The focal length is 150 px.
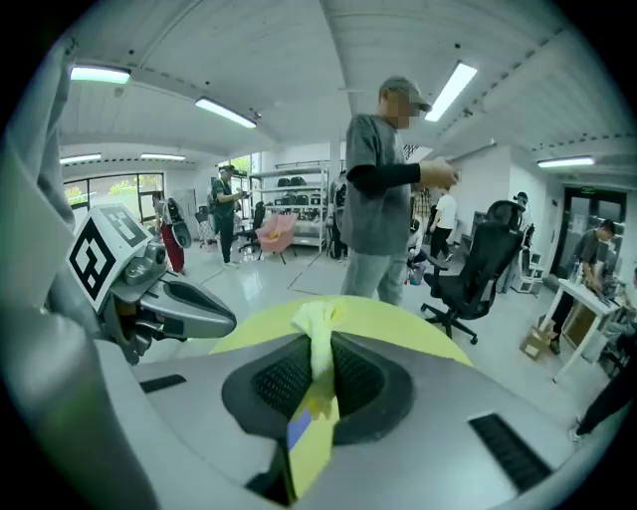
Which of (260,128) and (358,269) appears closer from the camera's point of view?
(358,269)

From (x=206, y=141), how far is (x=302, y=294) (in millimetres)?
4504

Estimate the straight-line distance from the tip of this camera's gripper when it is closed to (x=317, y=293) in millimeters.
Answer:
1861

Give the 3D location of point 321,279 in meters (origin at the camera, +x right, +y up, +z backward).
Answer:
(0.004, -0.312, -2.265)

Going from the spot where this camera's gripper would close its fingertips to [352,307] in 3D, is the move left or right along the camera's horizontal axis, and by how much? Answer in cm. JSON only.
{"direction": "right", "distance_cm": 10.7}

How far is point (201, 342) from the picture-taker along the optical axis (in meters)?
1.049

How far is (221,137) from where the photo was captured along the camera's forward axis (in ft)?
8.954

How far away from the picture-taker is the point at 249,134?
112.30 inches

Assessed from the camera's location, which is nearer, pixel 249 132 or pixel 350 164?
pixel 350 164

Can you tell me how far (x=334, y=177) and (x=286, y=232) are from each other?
6.424 ft

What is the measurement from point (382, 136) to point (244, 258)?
10.416ft

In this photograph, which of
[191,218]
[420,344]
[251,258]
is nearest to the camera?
[420,344]

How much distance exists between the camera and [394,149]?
1.769ft

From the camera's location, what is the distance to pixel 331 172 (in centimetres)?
343.4

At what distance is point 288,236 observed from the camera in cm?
286.4

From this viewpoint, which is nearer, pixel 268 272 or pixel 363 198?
pixel 363 198

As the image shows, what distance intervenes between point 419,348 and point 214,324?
16.93 inches

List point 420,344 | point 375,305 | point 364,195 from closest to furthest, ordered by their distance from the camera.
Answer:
point 420,344 → point 375,305 → point 364,195

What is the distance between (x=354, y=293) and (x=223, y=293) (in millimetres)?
1853

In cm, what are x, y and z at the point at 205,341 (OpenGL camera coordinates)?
(-106.3, -75.3, -107.2)

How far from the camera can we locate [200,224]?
315.9 cm

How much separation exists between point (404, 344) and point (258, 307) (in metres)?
1.613

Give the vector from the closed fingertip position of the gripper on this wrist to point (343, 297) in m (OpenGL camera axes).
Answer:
(0.085, -0.083, -0.414)

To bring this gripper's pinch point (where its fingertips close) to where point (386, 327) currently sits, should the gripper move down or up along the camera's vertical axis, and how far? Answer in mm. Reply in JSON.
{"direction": "down", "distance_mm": 140}

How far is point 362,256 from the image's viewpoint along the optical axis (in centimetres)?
68.2

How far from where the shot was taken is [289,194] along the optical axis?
3.527 metres

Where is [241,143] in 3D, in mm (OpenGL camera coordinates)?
(-2216, 3173, -3265)
